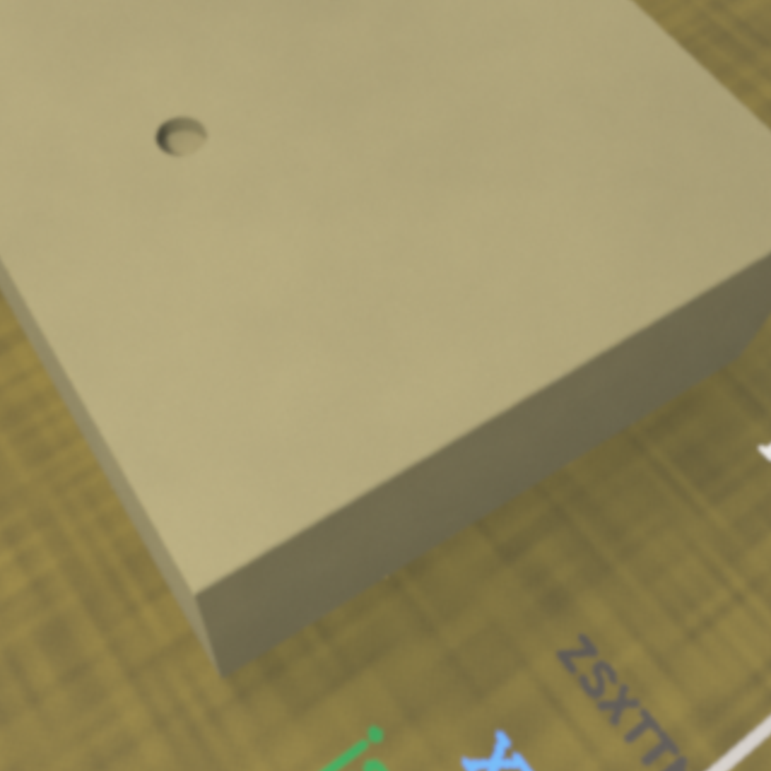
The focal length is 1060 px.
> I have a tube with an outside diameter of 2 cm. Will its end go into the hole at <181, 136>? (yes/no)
No.
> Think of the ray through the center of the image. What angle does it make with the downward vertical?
27 degrees.
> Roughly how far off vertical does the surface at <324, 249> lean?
90 degrees.
